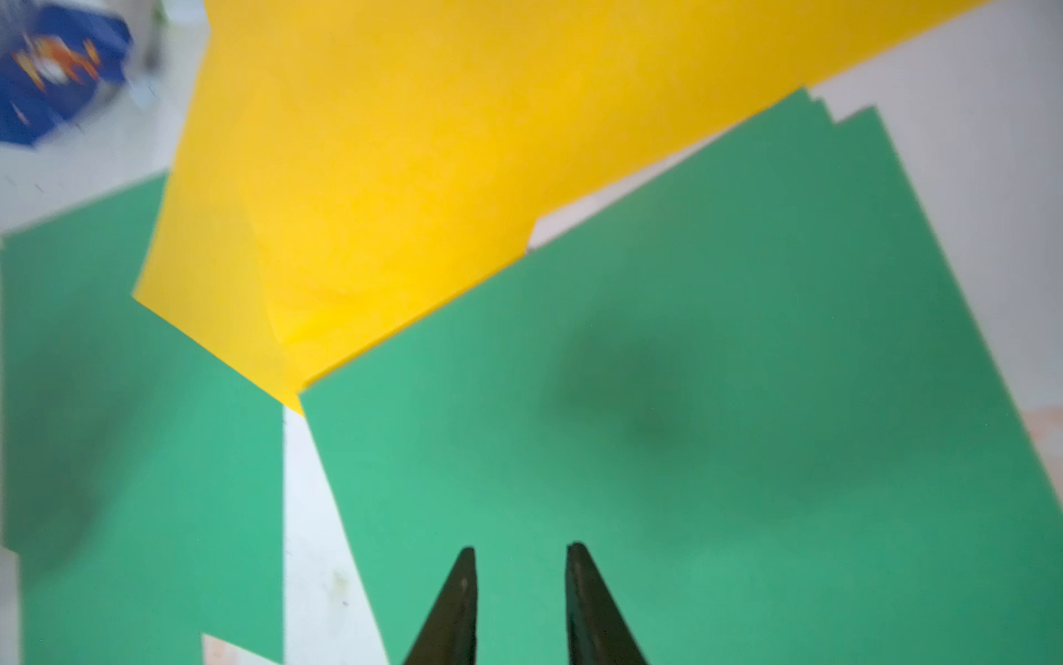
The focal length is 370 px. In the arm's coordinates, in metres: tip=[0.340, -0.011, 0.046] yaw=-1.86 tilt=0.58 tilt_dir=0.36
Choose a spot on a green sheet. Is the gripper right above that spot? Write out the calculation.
Green sheet: pixel (717, 395)
Going straight down, the gripper lands at: (565, 499)
Gap right in the picture ≈ 0.049 m
Gap up in the picture ≈ 0.036 m
Picture right, in the arm's axes = (cos(yaw), sin(yaw)) = (cos(-1.86), sin(-1.86)) = (-0.285, -0.958)
Picture up, in the arm's axes = (-sin(yaw), cos(yaw)) = (0.958, -0.285)
Move = gap right × picture right + gap up × picture up = 0.049 × (-0.285, -0.958) + 0.036 × (0.958, -0.285) = (0.021, -0.057) m
Target = tip + move = (0.340, -0.011) + (0.021, -0.057) = (0.361, -0.068) m
Distance to move = √(0.021² + (-0.057)²) = 0.061 m
Lined up (within 0.02 m)? 0.061 ≥ 0.02, so no
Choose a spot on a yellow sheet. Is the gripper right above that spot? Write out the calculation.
Yellow sheet: pixel (389, 132)
Going straight down, the gripper lands at: (565, 499)
Gap right in the picture ≈ -0.076 m
Gap up in the picture ≈ 0.133 m
Picture right, in the arm's axes = (cos(yaw), sin(yaw)) = (cos(-1.86), sin(-1.86)) = (-0.285, -0.958)
Picture up, in the arm's axes = (-sin(yaw), cos(yaw)) = (0.958, -0.285)
Move = gap right × picture right + gap up × picture up = -0.076 × (-0.285, -0.958) + 0.133 × (0.958, -0.285) = (0.149, 0.035) m
Target = tip + move = (0.340, -0.011) + (0.149, 0.035) = (0.489, 0.024) m
Distance to move = √(0.149² + 0.035²) = 0.153 m
Lined up (within 0.02 m)? 0.153 ≥ 0.02, so no
